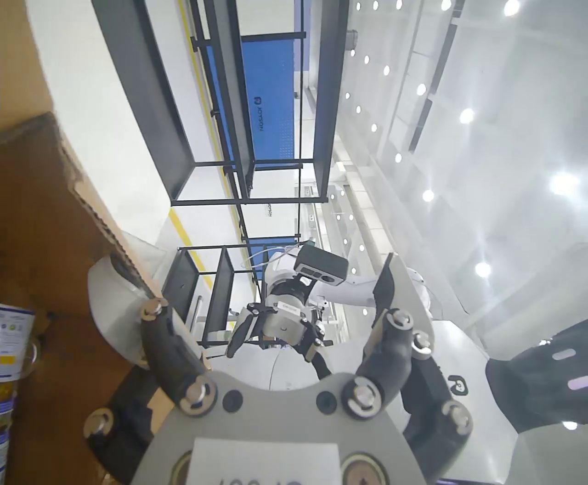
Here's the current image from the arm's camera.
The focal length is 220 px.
Operator: How far do you reckon the point at (x=466, y=110) is from the point at (x=131, y=78)? Report lengths in centimeters. Use a full sentence.
Robot: In the real scene, the point at (x=466, y=110) and the point at (x=131, y=78) are separated by 474 centimeters, point to point.
Operator: How far do you reckon the point at (x=206, y=259) is from the point at (x=450, y=77)? Report lengths in centimeters. Use a full sentence.
Robot: In the real scene, the point at (x=206, y=259) and the point at (x=450, y=77) are separated by 492 centimeters, point to point.
Operator: How far do you reckon the point at (x=176, y=138) is from the point at (x=207, y=41)? Report lengths in centimeters. Use a full sentence.
Robot: In the real scene, the point at (x=176, y=138) and the point at (x=207, y=41) are separated by 197 centimeters, point to point.
Operator: In this picture, how far from the camera is the point at (x=207, y=41)? Report lengths in centimeters. Use a full sentence.
Robot: The camera is separated from the point at (x=207, y=41) by 215 centimeters.
Operator: Estimate the distance between the camera and the point at (x=180, y=280). Report lengths in centimeters. Use a full sentence.
Robot: From where the picture was taken, the point at (x=180, y=280) is about 176 centimeters away.
